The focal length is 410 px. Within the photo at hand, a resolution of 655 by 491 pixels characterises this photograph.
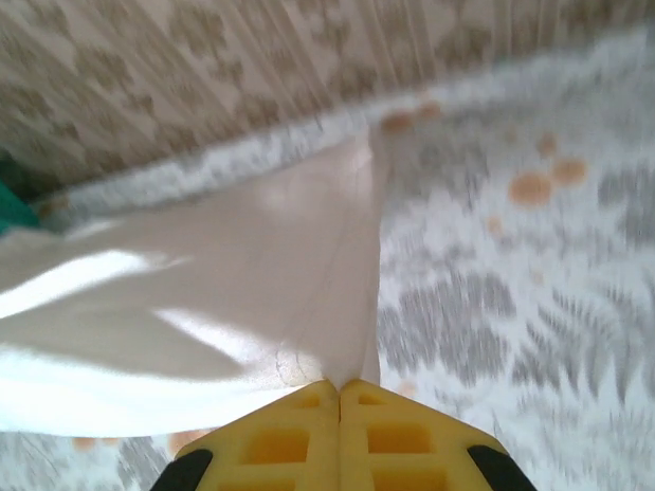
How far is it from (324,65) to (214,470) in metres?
0.523

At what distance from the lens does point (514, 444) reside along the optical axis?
33.3 centimetres

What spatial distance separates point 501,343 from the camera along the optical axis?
1.205 feet

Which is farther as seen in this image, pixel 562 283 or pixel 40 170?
pixel 40 170

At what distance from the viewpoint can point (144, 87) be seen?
0.538m

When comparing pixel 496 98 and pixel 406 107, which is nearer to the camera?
pixel 496 98

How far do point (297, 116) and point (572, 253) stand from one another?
395 millimetres

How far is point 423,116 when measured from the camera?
49.8cm

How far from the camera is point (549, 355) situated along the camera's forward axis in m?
0.349

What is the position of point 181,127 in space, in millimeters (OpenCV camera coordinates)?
(-214, -173, 606)

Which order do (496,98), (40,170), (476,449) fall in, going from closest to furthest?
(476,449) < (496,98) < (40,170)

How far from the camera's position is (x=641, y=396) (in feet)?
1.033

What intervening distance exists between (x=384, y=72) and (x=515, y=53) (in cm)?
16.2

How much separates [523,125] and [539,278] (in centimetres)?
17.7

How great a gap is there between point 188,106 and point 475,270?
434 millimetres

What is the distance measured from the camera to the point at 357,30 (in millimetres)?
471

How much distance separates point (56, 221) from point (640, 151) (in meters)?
0.811

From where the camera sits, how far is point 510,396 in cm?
34.8

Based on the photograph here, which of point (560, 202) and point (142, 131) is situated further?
point (142, 131)

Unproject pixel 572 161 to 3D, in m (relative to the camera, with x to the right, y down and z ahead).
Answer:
(0.247, -0.085, 0.408)

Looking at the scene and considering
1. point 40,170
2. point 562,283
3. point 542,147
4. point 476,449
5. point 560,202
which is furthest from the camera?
point 40,170

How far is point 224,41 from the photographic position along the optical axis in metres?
0.481

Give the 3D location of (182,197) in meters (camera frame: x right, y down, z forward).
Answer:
(-0.209, -0.070, 0.598)
